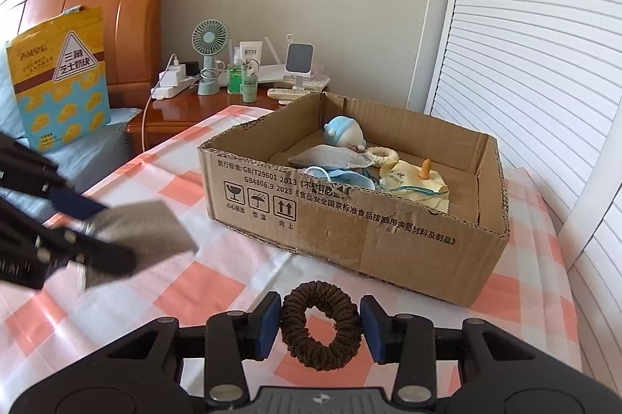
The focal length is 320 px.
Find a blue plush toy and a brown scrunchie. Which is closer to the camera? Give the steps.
Blue plush toy: at (342, 131), depth ~ 36.9 cm
Brown scrunchie: at (323, 295), depth ~ 14.7 cm
Compare the depths: 14.7 < 36.9
Answer: brown scrunchie
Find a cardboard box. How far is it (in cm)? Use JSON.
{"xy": [383, 235], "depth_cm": 22.4}
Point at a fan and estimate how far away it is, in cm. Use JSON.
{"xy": [209, 36], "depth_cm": 69.7}
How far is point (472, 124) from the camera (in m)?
0.680
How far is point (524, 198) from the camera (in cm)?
39.0
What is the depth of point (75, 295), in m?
0.207
